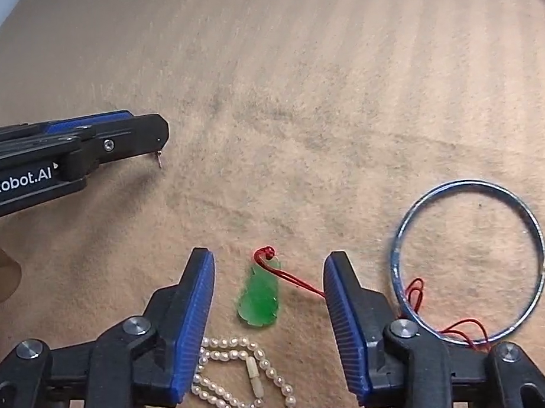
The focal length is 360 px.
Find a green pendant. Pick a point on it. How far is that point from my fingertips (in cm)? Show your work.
Where the fingertips would meet: pixel (267, 263), depth ≈ 12.9 cm
Green pendant: pixel (259, 300), depth ≈ 14.8 cm
Ahead = object depth − fingertip depth = 14.8 − 12.9 = 1.9 cm
Right of the fingertips ≈ -0.3 cm
Down from the fingertips ≈ 2.2 cm
Total distance = √(ahead² + right² + down²) = √(1.9² + (-0.3)² + 2.2²) = 2.9 cm
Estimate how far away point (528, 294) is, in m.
0.113
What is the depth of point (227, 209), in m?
0.174
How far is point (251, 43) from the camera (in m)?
0.223
